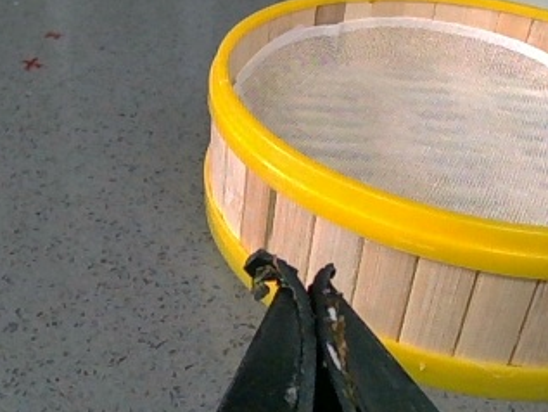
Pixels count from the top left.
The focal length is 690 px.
Give me the depth of the spot at <25, 366>. No need to be exact. Spell it out.
=> Twenty-three centimetres.
Need the closer of the spot at <486, 116> and the spot at <253, 201> to the camera.
=> The spot at <253, 201>.
In three-dimensional space, how far apart are the spot at <95, 355> and the spot at <142, 206>? No need to be exact. Spell it out.
=> Nine centimetres.
Distance from the spot at <486, 116> to the spot at <25, 366>? No need to be exact. Spell it out.
=> Twenty-four centimetres.
Looking at this photo, is the spot at <111, 333> or the spot at <142, 206> farther from where the picture was taken?
=> The spot at <142, 206>.
In terms of distance to the camera, which is greater: the spot at <329, 348> or the spot at <95, 355>?
=> The spot at <95, 355>.
I'm wondering how far the spot at <329, 348> is from the spot at <253, 201>. No need to be exact. Spell it out.
=> Sixteen centimetres.
